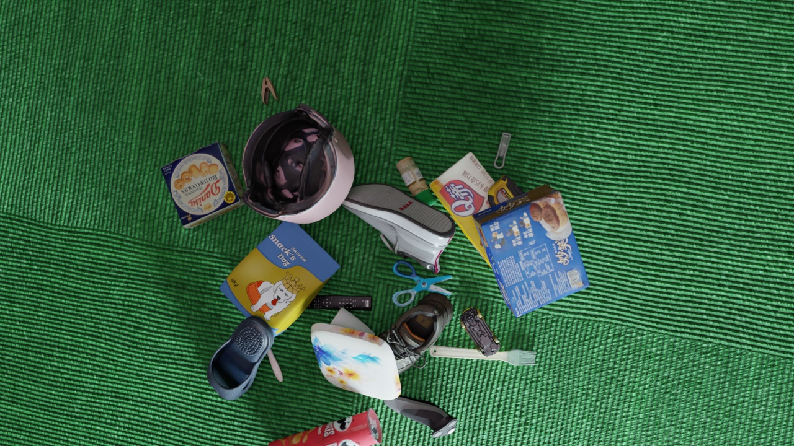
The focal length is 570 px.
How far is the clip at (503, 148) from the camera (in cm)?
115.0
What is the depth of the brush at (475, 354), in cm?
117.1
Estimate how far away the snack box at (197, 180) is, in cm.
123.5
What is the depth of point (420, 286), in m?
1.18
